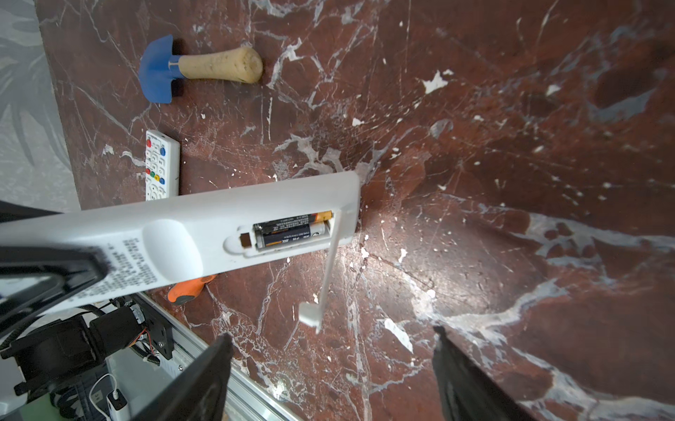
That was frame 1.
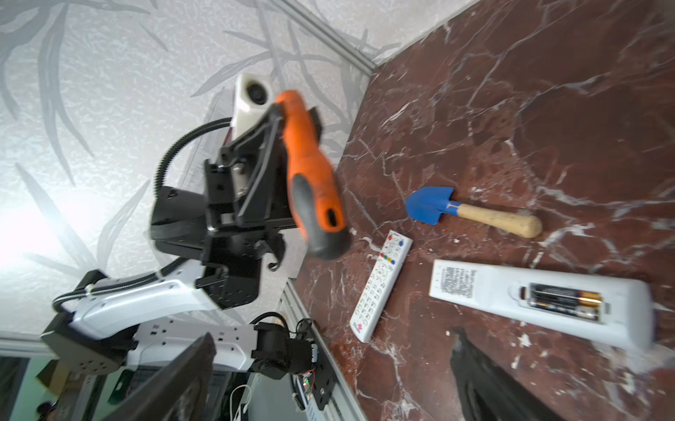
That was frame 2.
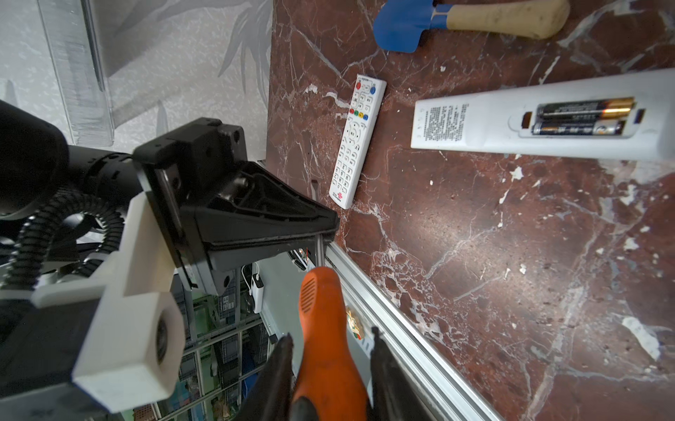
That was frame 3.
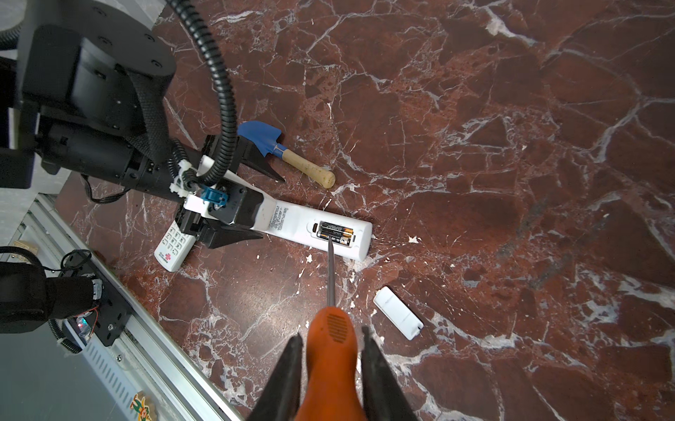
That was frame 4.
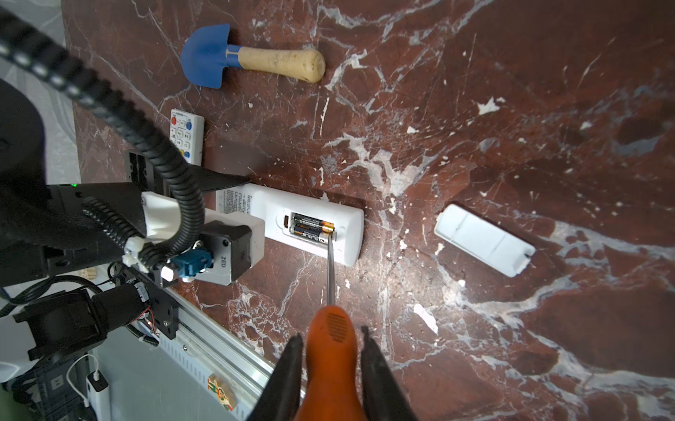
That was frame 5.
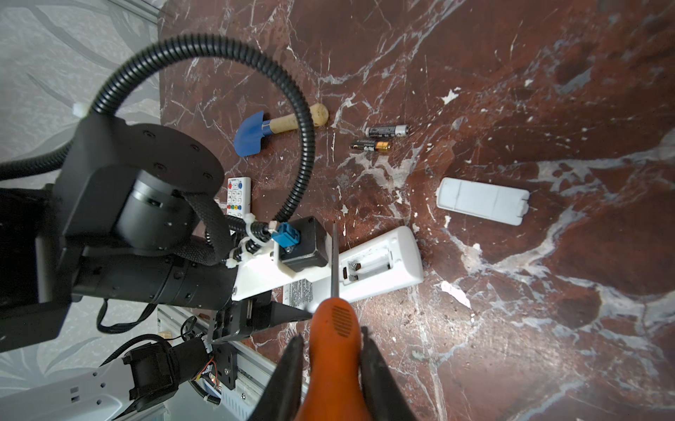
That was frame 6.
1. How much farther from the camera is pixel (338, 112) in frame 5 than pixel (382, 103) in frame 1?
6.1 cm
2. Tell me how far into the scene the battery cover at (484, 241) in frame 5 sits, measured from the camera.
17.2 cm
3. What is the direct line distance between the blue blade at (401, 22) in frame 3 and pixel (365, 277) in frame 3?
33.6 cm
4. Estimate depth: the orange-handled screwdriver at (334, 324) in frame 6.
9.4 cm
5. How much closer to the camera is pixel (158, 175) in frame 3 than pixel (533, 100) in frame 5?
2.7 cm
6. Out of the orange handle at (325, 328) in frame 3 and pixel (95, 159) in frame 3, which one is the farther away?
Pixel (95, 159) in frame 3
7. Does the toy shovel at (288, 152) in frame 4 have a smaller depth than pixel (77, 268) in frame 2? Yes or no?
Yes
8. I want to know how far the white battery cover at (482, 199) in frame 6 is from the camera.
19.0 cm
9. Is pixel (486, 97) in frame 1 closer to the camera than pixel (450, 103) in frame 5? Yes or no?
Yes
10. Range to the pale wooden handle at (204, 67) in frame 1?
19.8 cm
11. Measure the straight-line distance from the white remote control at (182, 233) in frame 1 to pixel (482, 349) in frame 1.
18.5 cm
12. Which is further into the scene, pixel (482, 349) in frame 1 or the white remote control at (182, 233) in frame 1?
Pixel (482, 349) in frame 1
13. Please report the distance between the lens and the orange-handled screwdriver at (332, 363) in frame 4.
7.8 cm
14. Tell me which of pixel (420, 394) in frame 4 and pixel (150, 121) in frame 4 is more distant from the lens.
Pixel (420, 394) in frame 4
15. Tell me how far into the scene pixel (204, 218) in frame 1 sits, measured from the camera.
11.9 cm
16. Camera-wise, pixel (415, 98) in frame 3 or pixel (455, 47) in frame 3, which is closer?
Pixel (455, 47) in frame 3
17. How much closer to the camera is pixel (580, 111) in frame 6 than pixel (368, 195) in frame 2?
40.6 cm
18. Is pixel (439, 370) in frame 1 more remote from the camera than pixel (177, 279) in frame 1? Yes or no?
No
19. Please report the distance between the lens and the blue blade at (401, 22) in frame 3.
27.6 cm
